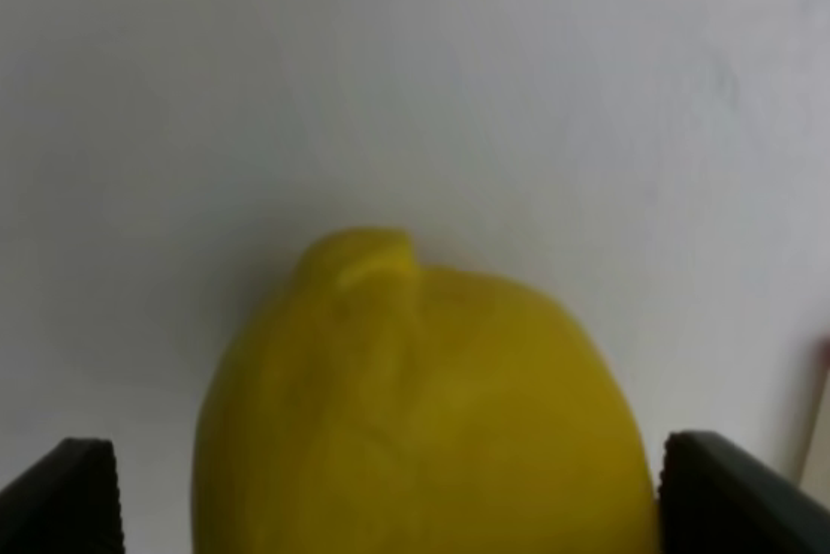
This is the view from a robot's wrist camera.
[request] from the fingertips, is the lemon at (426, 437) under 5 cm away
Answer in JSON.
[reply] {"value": true}
